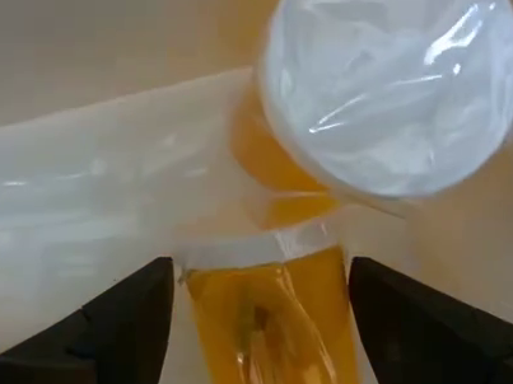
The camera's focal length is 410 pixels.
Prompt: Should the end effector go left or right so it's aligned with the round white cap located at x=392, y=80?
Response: right

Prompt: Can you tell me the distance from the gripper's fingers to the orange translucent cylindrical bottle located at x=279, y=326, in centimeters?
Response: about 1.3 cm

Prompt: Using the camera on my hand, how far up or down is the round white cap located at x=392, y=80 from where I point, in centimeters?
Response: 5.2 cm up

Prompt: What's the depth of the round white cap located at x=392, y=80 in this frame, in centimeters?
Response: about 7.7 cm

